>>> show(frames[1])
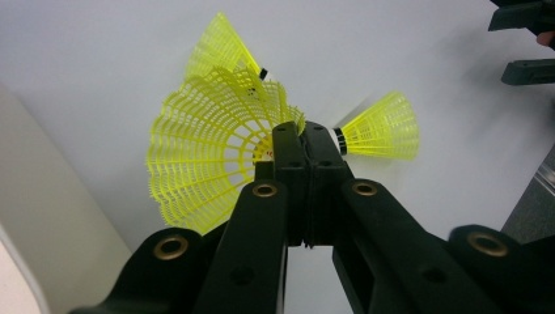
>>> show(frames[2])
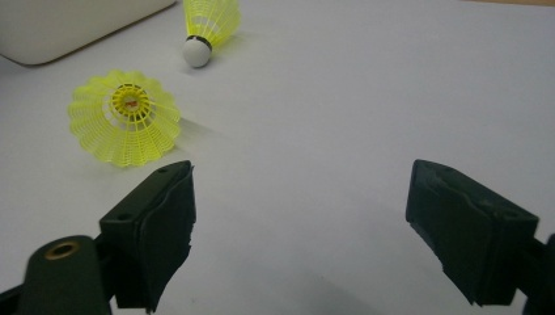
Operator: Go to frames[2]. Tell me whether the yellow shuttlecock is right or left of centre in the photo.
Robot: left
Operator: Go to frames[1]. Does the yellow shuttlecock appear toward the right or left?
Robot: right
